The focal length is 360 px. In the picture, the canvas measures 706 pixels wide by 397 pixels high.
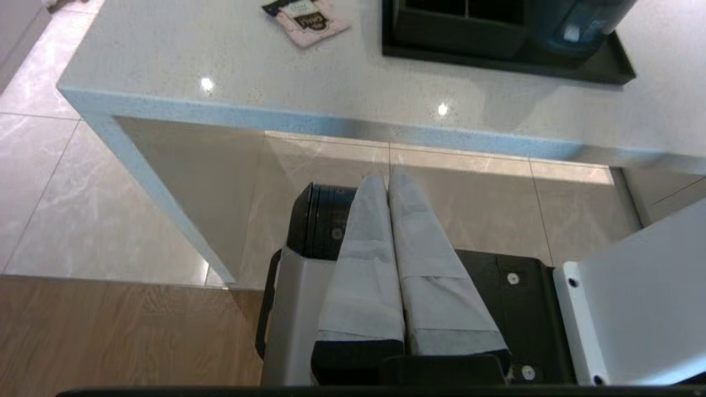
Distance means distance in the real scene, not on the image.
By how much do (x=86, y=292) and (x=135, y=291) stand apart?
134 mm

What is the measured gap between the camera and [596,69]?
0.498 m

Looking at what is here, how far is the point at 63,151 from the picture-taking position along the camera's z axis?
4.047ft

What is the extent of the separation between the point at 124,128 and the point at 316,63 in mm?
259

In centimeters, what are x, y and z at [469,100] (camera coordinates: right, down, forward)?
(14.4, -13.0, 44.8)

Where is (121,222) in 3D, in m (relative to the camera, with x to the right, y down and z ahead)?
(-0.750, 0.061, 1.150)

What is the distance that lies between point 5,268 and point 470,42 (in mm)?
1388

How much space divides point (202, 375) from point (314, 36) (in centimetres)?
92.9

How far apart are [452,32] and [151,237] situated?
1.092m

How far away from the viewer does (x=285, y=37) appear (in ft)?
1.524

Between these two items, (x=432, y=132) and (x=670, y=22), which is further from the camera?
(x=670, y=22)

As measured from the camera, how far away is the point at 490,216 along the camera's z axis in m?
1.325

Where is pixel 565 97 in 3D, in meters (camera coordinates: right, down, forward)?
(0.280, -0.140, 0.471)

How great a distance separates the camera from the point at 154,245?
1126 mm

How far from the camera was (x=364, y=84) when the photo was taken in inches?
17.41

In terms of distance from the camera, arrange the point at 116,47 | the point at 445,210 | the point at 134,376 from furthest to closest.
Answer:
the point at 445,210 → the point at 134,376 → the point at 116,47

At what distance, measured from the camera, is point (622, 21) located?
0.573m

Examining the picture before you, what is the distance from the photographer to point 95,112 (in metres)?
0.419

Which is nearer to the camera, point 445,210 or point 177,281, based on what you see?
point 177,281

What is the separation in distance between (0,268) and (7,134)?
1.629 ft

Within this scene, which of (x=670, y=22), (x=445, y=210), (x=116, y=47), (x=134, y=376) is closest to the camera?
(x=116, y=47)

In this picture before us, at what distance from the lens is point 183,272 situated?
1.102 m

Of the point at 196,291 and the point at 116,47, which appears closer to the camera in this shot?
the point at 116,47
